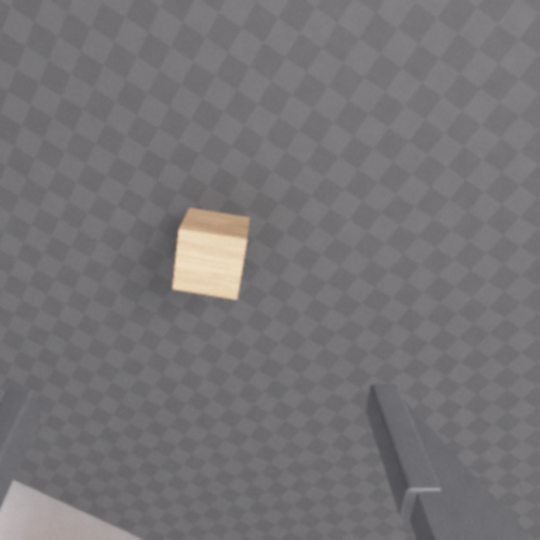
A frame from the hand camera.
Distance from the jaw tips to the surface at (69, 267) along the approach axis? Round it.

14 cm forward.

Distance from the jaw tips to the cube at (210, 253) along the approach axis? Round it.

11 cm forward.

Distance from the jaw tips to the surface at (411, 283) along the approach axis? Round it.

13 cm forward.

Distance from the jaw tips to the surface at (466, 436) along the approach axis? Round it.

12 cm forward.

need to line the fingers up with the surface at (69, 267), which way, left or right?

I'm going with left.

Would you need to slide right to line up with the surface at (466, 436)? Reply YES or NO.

YES.

